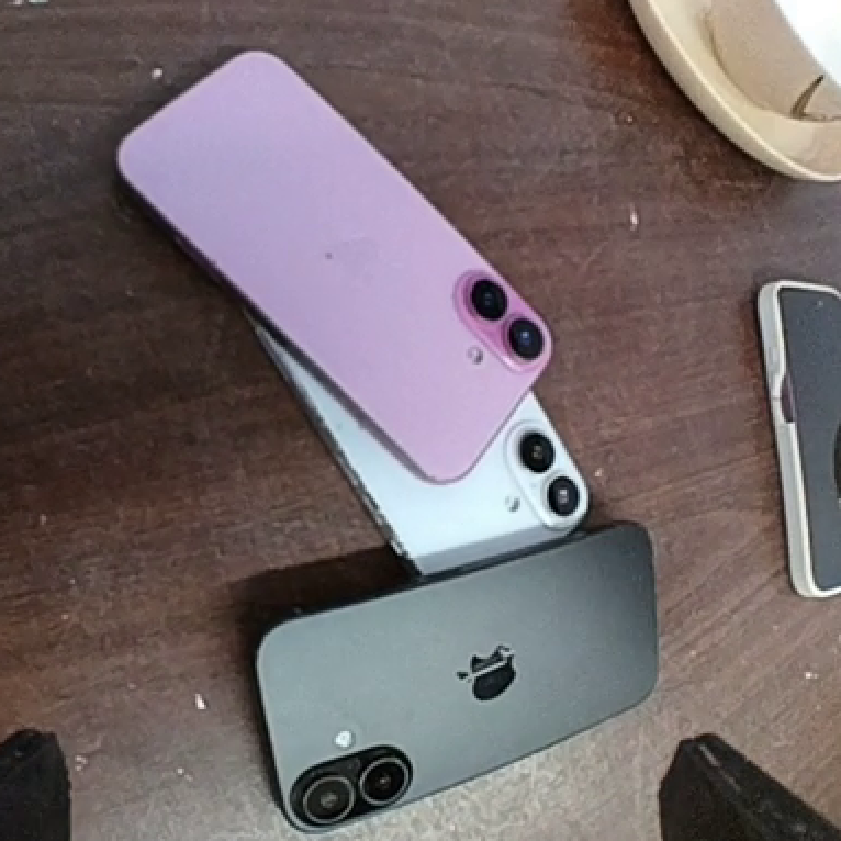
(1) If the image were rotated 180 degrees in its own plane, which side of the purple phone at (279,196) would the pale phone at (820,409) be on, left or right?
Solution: left
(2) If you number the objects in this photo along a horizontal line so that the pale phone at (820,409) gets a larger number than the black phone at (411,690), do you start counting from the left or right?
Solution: left
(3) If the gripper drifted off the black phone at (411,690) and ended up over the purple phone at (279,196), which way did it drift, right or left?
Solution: left
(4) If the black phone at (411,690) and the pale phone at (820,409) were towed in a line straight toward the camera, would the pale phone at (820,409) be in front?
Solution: no
